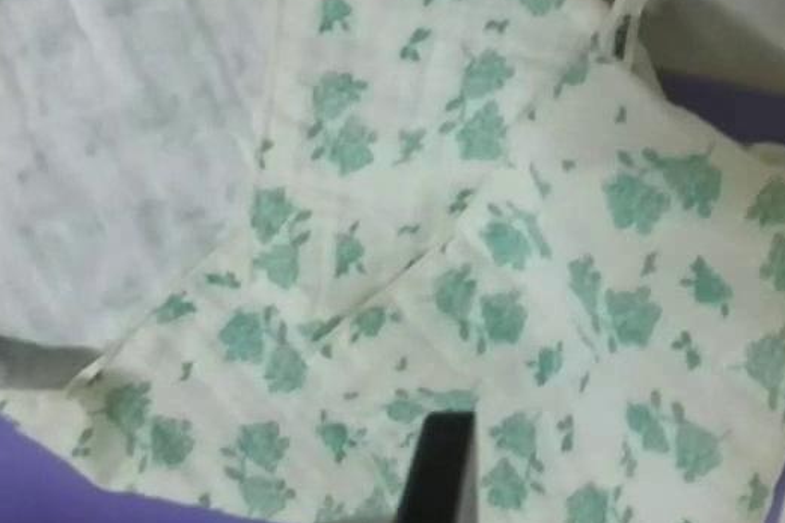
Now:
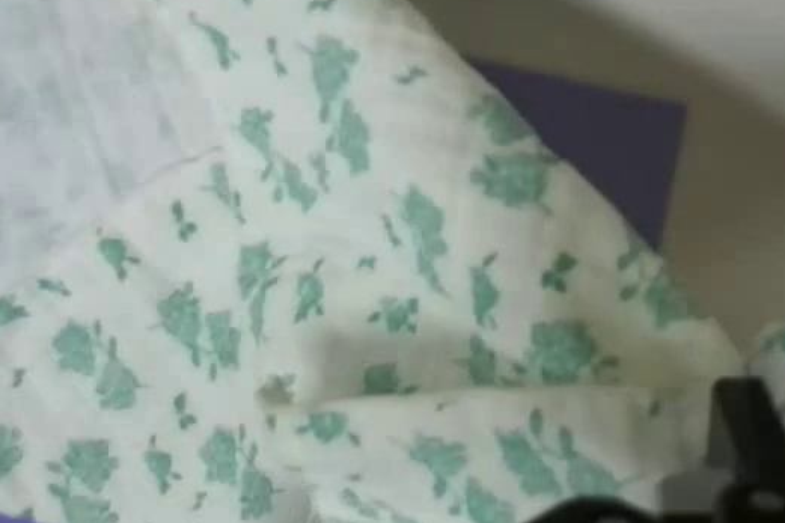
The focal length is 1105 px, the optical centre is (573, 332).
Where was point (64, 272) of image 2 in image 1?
[231, 265]
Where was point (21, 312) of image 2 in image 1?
[190, 307]
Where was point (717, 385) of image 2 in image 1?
moved
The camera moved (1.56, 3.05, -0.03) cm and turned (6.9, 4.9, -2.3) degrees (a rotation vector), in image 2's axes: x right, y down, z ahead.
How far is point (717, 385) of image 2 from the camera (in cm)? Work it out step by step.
Same point in image 1: it moved, so can't triangulate
Depth by eye ≈ 16.6 cm
